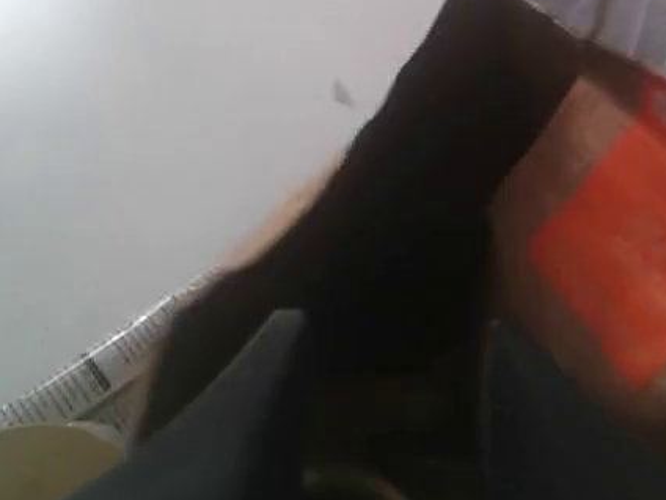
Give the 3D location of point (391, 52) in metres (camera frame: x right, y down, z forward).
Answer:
(0.049, -0.165, 0.636)

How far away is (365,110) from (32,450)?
37.5 centimetres

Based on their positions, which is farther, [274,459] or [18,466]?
[18,466]

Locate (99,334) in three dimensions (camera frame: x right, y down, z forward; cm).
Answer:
(-14.4, 5.1, 50.8)

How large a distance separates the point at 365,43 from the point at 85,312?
30.8 centimetres

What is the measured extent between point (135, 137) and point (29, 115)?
0.090m

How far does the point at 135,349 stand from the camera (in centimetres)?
47.0

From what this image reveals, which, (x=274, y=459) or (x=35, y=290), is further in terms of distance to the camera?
(x=35, y=290)

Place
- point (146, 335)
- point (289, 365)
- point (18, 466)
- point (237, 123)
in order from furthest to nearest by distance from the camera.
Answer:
point (237, 123)
point (146, 335)
point (18, 466)
point (289, 365)

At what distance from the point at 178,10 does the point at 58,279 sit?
0.917 ft

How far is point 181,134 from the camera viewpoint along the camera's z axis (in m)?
0.598

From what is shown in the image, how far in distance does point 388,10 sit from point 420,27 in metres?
0.037

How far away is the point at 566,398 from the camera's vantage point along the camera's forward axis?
0.305 ft

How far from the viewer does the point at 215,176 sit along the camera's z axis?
1.875 ft

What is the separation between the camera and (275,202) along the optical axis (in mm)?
555

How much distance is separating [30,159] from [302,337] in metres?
0.536

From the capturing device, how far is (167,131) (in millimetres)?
601

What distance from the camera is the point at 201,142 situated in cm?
59.3

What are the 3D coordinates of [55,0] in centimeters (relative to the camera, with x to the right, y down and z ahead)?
(-24.7, -22.3, 70.0)

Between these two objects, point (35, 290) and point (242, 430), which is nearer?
point (242, 430)

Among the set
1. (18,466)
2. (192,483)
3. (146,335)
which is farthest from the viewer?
(146,335)

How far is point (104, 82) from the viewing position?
637 mm

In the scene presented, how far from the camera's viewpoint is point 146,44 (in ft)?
2.166
